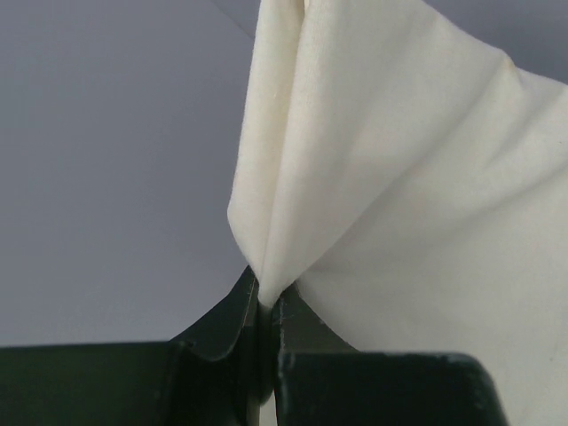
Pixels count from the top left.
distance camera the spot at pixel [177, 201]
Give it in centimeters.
28.4 centimeters
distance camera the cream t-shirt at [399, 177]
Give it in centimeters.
18.8 centimeters
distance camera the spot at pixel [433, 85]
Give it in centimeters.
18.1 centimeters
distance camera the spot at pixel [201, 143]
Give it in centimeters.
28.7 centimeters
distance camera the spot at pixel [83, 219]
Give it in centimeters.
23.6 centimeters
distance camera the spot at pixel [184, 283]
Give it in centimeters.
31.0 centimeters
